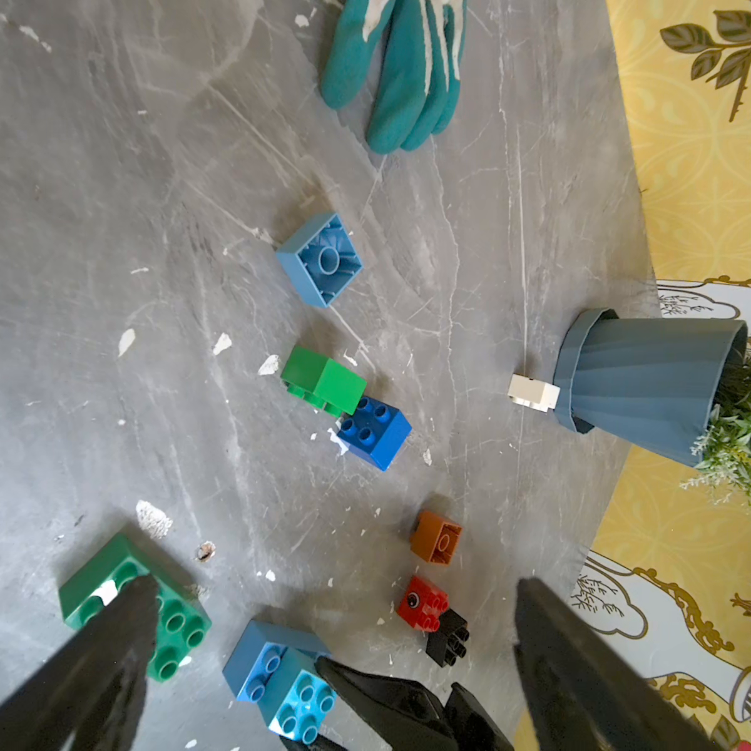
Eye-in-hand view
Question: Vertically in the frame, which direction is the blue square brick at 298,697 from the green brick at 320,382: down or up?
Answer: down

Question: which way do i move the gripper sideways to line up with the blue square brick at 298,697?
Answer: left

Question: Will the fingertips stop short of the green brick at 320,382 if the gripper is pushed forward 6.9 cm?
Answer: yes

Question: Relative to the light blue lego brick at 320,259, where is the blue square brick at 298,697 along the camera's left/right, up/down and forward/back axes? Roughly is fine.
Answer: 1 cm to the left, 22 cm down and 1 cm forward

